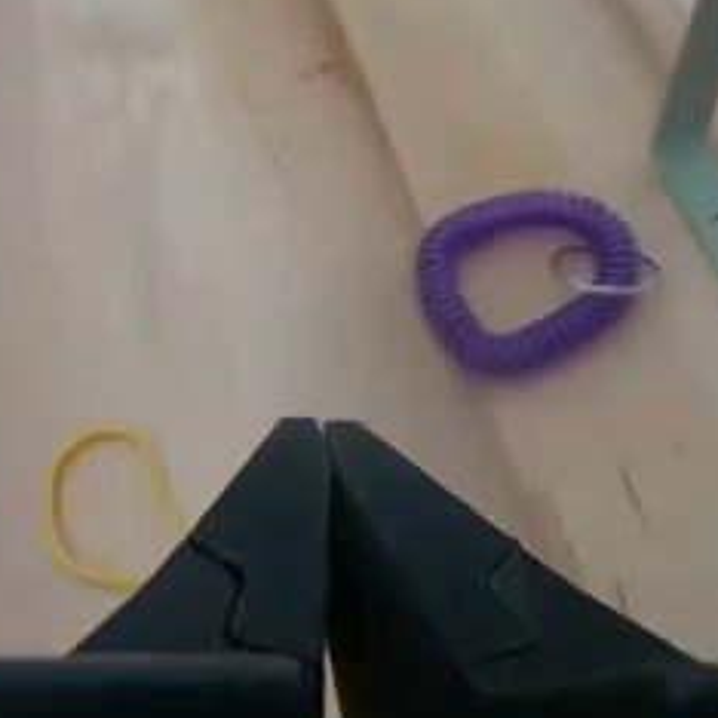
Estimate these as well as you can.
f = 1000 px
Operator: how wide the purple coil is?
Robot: 53 mm
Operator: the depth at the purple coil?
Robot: 224 mm
